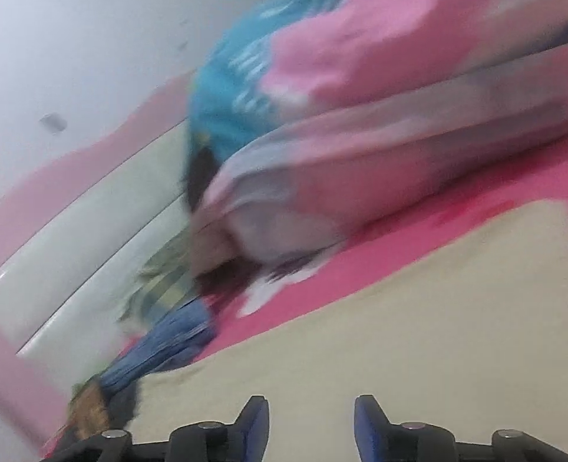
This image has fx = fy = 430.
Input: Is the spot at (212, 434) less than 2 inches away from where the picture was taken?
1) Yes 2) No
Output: 2)
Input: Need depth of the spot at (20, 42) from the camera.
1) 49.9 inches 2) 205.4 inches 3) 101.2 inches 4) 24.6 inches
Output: 1)
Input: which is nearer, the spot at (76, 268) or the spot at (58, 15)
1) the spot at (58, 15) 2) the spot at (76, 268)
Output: 2)
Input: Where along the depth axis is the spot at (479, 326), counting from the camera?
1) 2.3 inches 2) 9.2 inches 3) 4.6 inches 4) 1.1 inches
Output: 2)
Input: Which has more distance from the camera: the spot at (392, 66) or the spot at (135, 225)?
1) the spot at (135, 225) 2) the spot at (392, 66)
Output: 1)
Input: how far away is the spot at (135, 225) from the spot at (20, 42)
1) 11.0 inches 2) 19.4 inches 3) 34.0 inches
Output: 3)
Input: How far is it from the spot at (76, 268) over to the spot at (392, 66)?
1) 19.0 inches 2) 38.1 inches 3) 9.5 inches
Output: 2)
